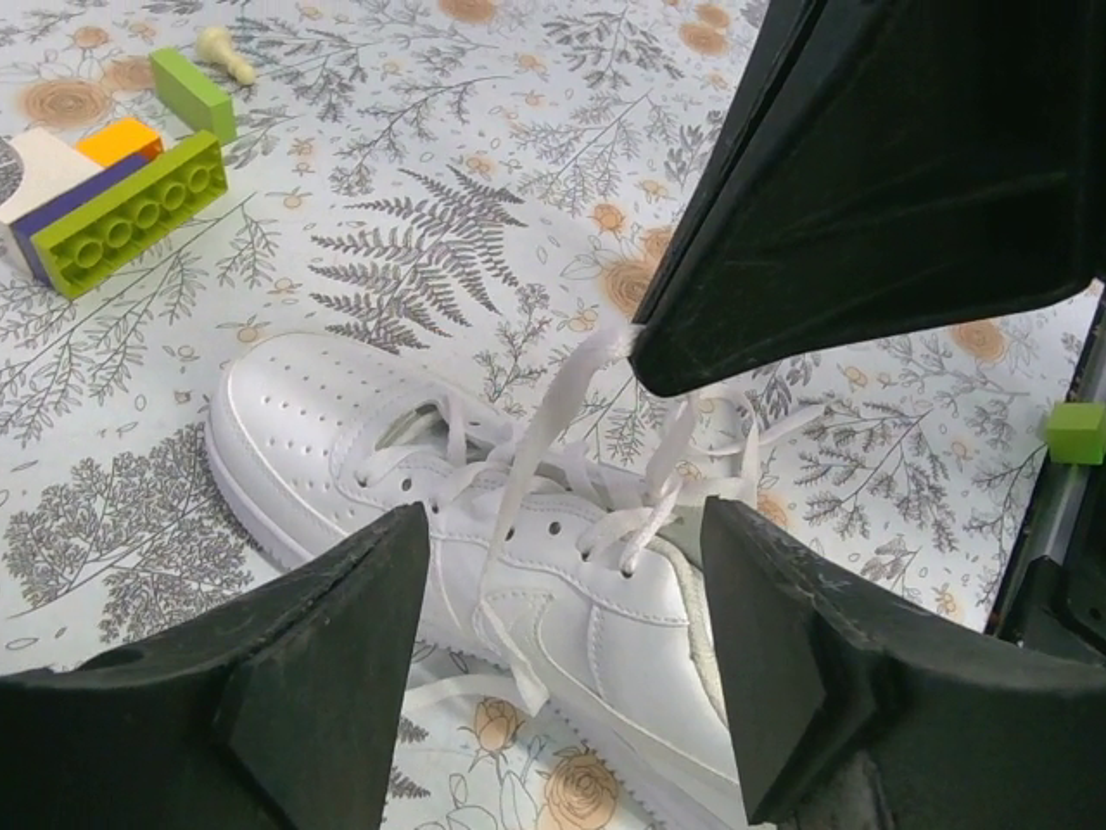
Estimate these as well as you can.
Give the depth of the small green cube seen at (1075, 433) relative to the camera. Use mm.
410 mm.

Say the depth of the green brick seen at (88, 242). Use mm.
314 mm.

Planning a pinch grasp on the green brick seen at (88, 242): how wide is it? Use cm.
3.2 cm.

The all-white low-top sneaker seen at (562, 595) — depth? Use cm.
21.0 cm.

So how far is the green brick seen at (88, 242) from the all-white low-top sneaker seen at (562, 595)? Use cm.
26.0 cm.

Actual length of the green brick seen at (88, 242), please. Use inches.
3.8 in.

